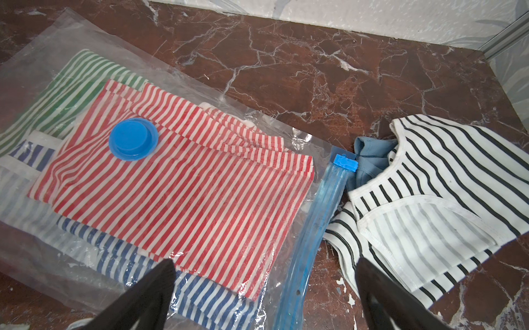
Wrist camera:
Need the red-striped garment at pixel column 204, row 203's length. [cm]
29.9 cm
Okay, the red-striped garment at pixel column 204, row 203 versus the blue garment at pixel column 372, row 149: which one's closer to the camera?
the red-striped garment
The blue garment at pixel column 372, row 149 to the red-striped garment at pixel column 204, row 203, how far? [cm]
26.7 cm
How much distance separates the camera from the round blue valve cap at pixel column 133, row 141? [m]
0.217 m
